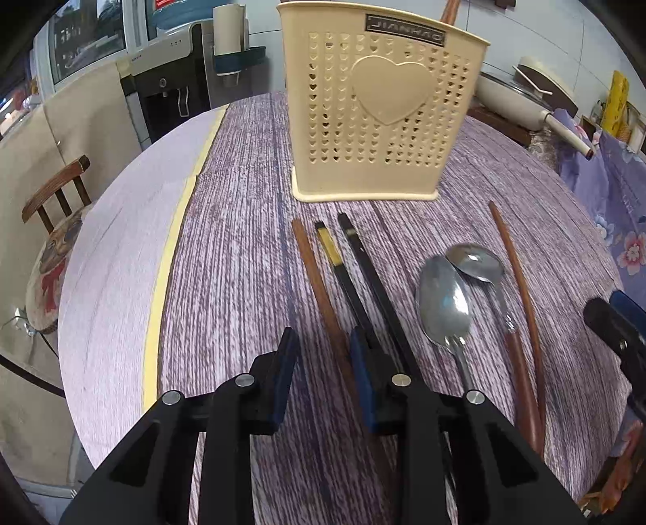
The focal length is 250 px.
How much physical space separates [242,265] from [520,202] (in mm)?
306

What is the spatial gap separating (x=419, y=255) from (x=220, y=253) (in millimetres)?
138

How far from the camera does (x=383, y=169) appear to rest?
0.18m

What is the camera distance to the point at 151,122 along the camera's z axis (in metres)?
0.59

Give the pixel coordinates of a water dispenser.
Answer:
(174, 93)

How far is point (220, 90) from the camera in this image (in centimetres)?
55.1

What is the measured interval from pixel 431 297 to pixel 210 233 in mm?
159

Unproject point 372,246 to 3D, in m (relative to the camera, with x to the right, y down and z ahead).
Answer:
(0.034, -0.017, 0.168)

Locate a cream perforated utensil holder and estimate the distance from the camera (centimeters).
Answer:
(376, 117), 13.9 centimeters

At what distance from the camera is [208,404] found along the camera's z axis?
6.2 centimetres

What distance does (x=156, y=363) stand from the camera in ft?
0.37

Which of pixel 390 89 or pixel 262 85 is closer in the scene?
pixel 390 89

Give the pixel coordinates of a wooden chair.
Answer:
(53, 226)

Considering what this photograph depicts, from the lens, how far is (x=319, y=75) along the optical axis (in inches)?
4.42

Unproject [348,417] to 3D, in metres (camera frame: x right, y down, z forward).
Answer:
(0.012, 0.070, 0.104)

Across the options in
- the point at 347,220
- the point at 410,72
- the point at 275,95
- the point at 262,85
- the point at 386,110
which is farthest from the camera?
the point at 262,85

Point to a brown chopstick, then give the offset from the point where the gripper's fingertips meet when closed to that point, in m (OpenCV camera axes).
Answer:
[319,283], offset (-0.002, -0.028, 0.016)

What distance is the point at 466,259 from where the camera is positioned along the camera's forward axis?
0.15 meters

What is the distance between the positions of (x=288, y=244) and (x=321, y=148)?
2.83 inches

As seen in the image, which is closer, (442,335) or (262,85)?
(442,335)

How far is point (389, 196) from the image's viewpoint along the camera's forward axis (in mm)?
197
